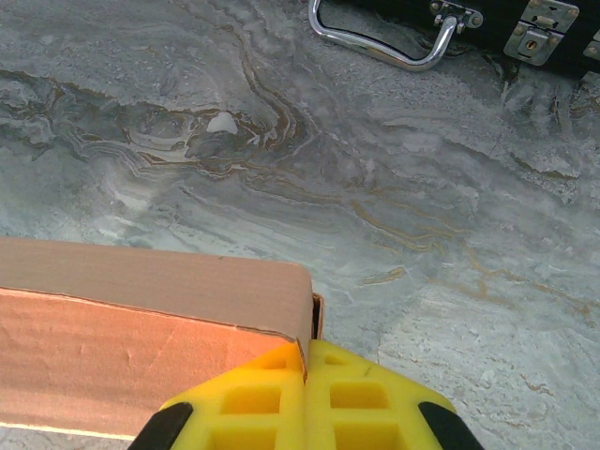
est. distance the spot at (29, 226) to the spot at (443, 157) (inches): 10.6
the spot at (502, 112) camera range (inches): 9.4
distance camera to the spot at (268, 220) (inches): 8.8
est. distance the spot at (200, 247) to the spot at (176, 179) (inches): 2.0
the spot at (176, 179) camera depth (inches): 9.4
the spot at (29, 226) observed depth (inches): 9.2
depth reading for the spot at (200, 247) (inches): 8.7
